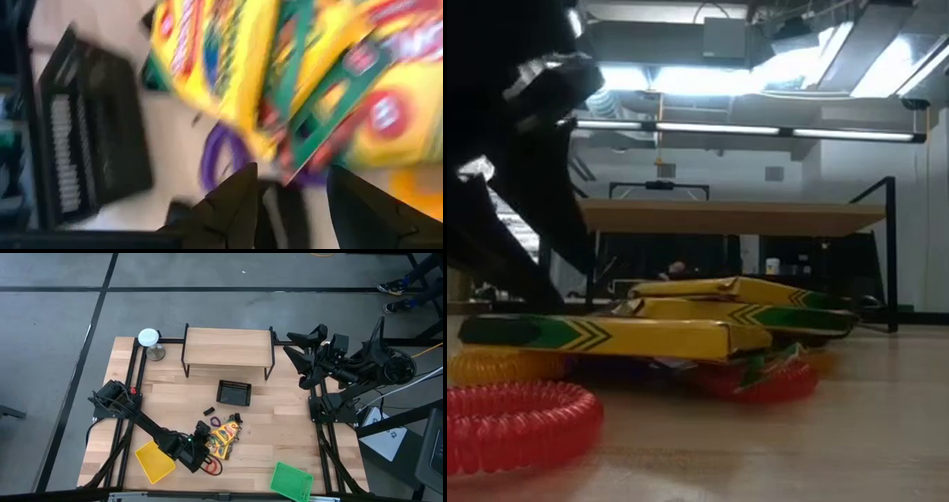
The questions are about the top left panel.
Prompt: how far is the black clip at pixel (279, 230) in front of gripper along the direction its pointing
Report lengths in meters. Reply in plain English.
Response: The approach-axis offset between the TCP and the black clip at pixel (279, 230) is 0.014 meters.

